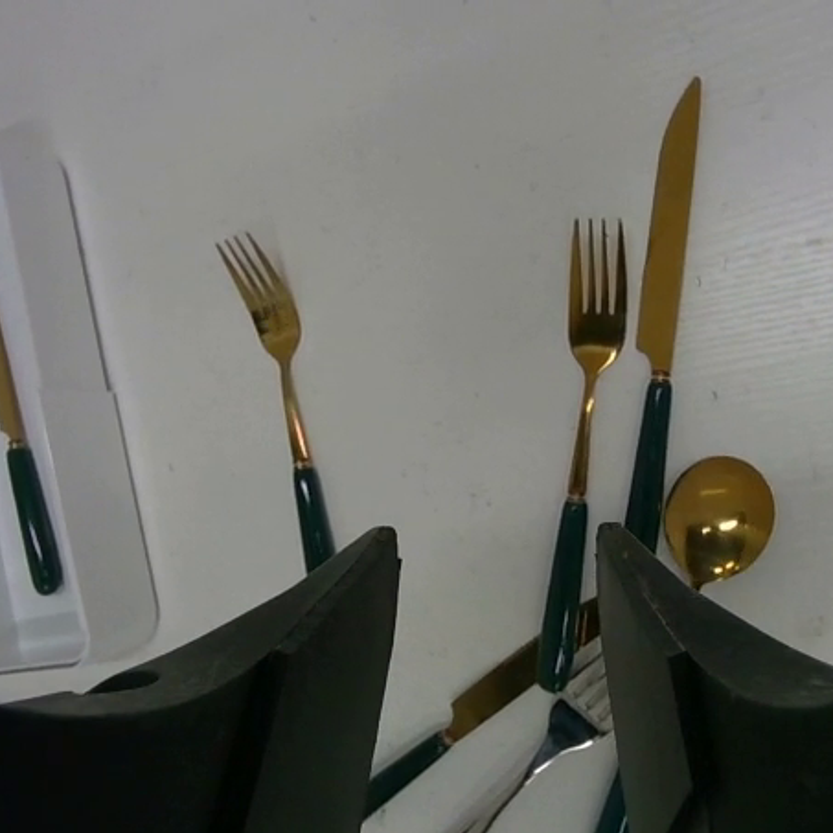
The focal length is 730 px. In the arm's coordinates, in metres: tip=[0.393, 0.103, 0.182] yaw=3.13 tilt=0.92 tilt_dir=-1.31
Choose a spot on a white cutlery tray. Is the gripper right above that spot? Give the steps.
White cutlery tray: pixel (17, 629)
Where the gripper would land: (636, 494)
Error right in the picture ≈ -0.353 m
Error up in the picture ≈ -0.081 m
Picture right, in the arm's axes = (cos(yaw), sin(yaw)) = (cos(3.13), sin(3.13)) = (-1.000, 0.012)
Picture up, in the arm's axes = (-sin(yaw), cos(yaw)) = (-0.012, -1.000)
Move = error right × picture right + error up × picture up = -0.353 × (-1.000, 0.012) + (-0.081) × (-0.012, -1.000) = (0.354, 0.077) m
Goal = tip + move = (0.393, 0.103) + (0.354, 0.077) = (0.747, 0.180) m
Length of the move = √(0.354² + 0.077²) = 0.362 m
Lined up (within 0.02 m)? 0.362 ≥ 0.02, so no
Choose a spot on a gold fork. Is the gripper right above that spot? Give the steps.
Gold fork: pixel (594, 311)
Where the gripper would land: (636, 494)
Error right in the picture ≈ -0.016 m
Error up in the picture ≈ 0.074 m
Picture right, in the arm's axes = (cos(yaw), sin(yaw)) = (cos(3.13), sin(3.13)) = (-1.000, 0.012)
Picture up, in the arm's axes = (-sin(yaw), cos(yaw)) = (-0.012, -1.000)
Move = error right × picture right + error up × picture up = -0.016 × (-1.000, 0.012) + 0.074 × (-0.012, -1.000) = (0.015, -0.074) m
Goal = tip + move = (0.393, 0.103) + (0.015, -0.074) = (0.408, 0.029) m
Length of the move = √(0.015² + (-0.074)²) = 0.076 m
Lined up (within 0.02 m)? 0.076 ≥ 0.02, so no
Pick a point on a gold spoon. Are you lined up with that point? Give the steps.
Gold spoon: pixel (721, 506)
Where the gripper would land: (636, 494)
Error right in the picture ≈ 0.033 m
Error up in the picture ≈ -0.005 m
Picture right, in the arm's axes = (cos(yaw), sin(yaw)) = (cos(3.13), sin(3.13)) = (-1.000, 0.012)
Picture up, in the arm's axes = (-sin(yaw), cos(yaw)) = (-0.012, -1.000)
Move = error right × picture right + error up × picture up = 0.033 × (-1.000, 0.012) + (-0.005) × (-0.012, -1.000) = (-0.033, 0.005) m
Goal = tip + move = (0.393, 0.103) + (-0.033, 0.005) = (0.360, 0.108) m
Length of the move = √((-0.033)² + 0.005²) = 0.033 m
Lined up (within 0.02 m)? 0.033 ≥ 0.02, so no
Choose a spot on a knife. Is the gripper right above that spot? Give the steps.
Knife: pixel (37, 537)
Where the gripper would land: (636, 494)
Error right in the picture ≈ -0.321 m
Error up in the picture ≈ -0.027 m
Picture right, in the arm's axes = (cos(yaw), sin(yaw)) = (cos(3.13), sin(3.13)) = (-1.000, 0.012)
Picture up, in the arm's axes = (-sin(yaw), cos(yaw)) = (-0.012, -1.000)
Move = error right × picture right + error up × picture up = -0.321 × (-1.000, 0.012) + (-0.027) × (-0.012, -1.000) = (0.321, 0.023) m
Goal = tip + move = (0.393, 0.103) + (0.321, 0.023) = (0.714, 0.126) m
Length of the move = √(0.321² + 0.023²) = 0.322 m
Lined up (within 0.02 m)? 0.322 ≥ 0.02, so no
